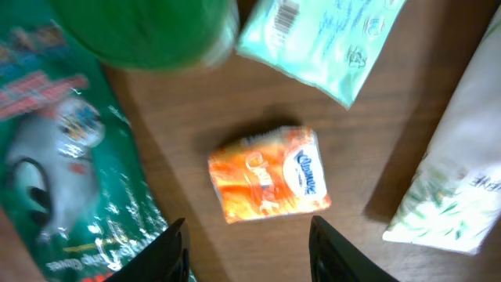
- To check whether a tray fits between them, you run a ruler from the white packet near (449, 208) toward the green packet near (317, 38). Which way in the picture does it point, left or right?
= left
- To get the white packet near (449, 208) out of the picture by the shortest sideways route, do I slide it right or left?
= right
